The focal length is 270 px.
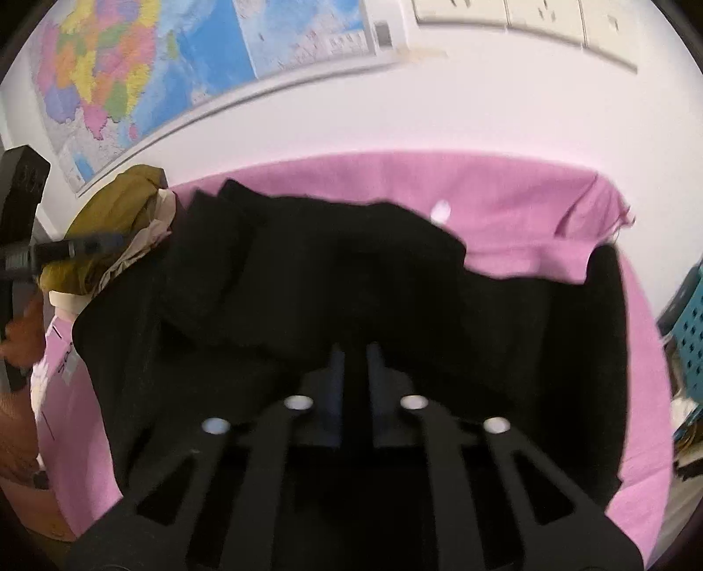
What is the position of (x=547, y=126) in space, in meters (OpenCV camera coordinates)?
(0.200, -0.163, 0.191)

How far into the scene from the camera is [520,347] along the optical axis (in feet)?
0.414

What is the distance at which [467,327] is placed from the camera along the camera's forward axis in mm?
137

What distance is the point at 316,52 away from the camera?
0.196 m

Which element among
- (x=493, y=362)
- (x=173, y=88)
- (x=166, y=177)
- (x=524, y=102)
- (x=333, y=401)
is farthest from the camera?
(x=166, y=177)

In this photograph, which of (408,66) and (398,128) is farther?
(398,128)

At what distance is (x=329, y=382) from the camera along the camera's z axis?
95mm

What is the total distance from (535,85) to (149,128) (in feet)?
1.695

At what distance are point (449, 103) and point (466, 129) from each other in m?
0.033

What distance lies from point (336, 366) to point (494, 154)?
266 millimetres

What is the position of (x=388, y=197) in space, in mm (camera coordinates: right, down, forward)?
(39, -96, 291)

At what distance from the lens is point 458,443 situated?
61 millimetres

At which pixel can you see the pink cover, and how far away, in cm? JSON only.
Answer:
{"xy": [505, 211], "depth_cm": 26.0}

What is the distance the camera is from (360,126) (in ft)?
0.843

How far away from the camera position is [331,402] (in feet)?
0.280

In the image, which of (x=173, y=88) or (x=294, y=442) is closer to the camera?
(x=294, y=442)

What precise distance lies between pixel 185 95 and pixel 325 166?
22.9 centimetres

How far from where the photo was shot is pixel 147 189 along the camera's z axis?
0.315 m
